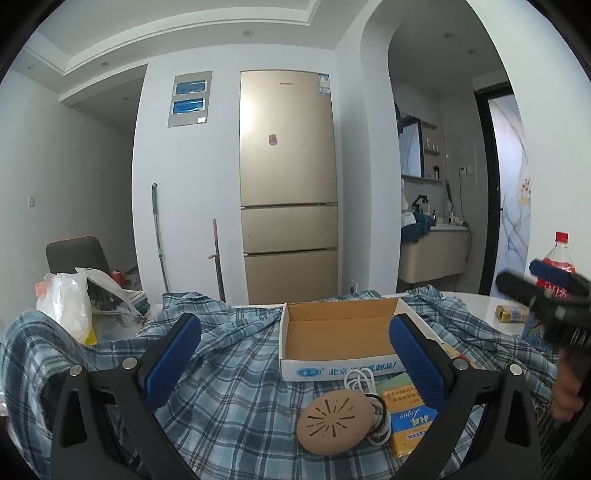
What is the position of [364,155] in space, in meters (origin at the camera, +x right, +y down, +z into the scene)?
(0.454, -0.615, 1.351)

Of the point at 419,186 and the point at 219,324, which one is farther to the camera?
the point at 419,186

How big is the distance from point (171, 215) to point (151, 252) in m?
0.342

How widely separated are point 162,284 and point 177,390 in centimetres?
164.8

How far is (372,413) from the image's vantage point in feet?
0.534

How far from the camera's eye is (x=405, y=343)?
87 mm

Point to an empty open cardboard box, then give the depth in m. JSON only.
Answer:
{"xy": [340, 340], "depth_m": 0.364}

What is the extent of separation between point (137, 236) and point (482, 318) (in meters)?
2.031

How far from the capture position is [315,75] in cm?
104.6

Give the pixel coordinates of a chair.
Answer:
(76,255)

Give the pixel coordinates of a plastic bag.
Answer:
(70, 307)

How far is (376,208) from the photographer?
4.426 feet

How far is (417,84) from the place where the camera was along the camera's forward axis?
163.7cm

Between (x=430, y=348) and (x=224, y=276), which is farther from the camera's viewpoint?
(x=224, y=276)

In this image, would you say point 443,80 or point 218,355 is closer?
point 218,355

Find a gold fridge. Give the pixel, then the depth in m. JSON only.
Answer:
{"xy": [288, 185], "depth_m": 1.148}

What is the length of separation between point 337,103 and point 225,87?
0.924m

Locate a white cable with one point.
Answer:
(362,380)

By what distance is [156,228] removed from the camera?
1500mm

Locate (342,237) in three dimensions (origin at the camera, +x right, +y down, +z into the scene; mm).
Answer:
(379, -91, 1820)

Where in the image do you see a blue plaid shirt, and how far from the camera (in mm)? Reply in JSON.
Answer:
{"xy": [229, 388], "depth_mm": 252}

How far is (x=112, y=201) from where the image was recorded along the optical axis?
2.397 metres

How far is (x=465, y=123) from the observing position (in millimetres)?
1481
